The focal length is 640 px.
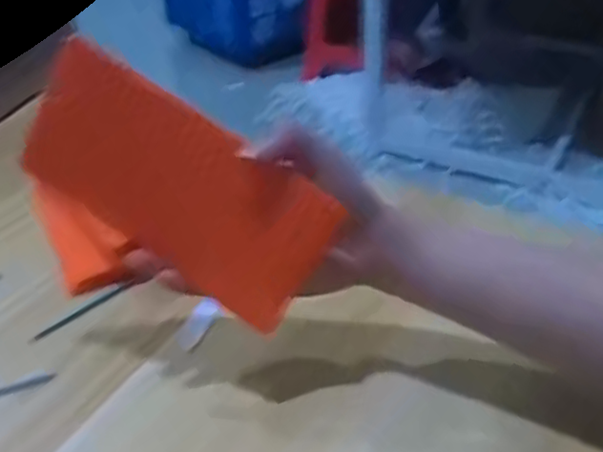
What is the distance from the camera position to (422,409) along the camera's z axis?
41.3 cm

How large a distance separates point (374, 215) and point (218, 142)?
4.37 inches

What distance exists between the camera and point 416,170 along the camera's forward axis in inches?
87.19

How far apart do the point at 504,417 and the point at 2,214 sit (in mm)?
539

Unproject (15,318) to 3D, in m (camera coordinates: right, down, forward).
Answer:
(-0.229, 0.074, 0.517)

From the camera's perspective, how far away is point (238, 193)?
1.257 feet

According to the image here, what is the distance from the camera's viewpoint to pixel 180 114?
1.244ft

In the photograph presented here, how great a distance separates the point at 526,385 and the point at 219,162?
0.835 feet

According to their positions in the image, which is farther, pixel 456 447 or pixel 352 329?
pixel 352 329

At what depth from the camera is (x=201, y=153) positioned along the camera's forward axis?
0.381m

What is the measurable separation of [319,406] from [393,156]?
1934mm

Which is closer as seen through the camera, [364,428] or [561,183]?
[364,428]

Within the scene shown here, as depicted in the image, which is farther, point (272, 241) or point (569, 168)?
point (569, 168)

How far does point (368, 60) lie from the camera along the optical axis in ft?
7.582

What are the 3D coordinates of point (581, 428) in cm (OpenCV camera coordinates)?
(18.4, 13.3, 42.4)

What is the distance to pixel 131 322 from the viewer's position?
509mm

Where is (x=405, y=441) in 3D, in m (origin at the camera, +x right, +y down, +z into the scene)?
(0.065, 0.135, 0.404)

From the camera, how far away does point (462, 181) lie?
2.119m

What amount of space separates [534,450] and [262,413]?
171 mm

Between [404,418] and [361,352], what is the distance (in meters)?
0.083

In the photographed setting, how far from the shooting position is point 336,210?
1.266 feet

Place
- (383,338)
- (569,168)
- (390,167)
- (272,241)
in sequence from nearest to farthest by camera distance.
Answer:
(272,241), (383,338), (569,168), (390,167)

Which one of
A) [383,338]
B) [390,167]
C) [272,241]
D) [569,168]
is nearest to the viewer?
[272,241]
